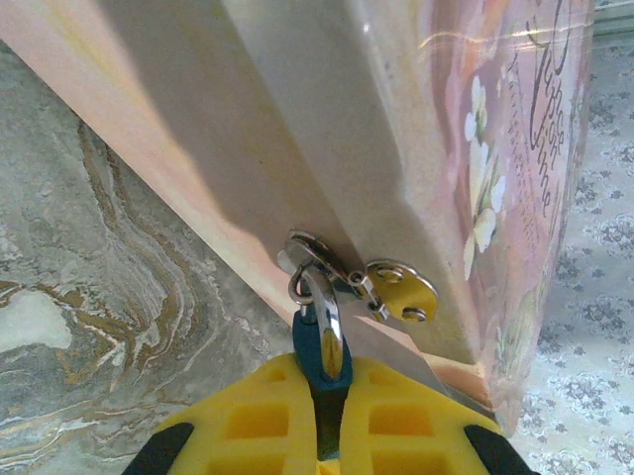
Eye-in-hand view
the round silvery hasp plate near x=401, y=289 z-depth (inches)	3.2
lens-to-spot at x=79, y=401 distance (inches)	4.6
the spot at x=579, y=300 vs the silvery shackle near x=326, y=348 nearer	silvery shackle near x=326, y=348
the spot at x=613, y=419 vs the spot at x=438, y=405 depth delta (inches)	16.5
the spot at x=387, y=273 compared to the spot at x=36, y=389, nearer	spot at x=387, y=273
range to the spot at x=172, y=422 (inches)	2.5
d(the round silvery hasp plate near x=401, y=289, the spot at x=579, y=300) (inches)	22.4
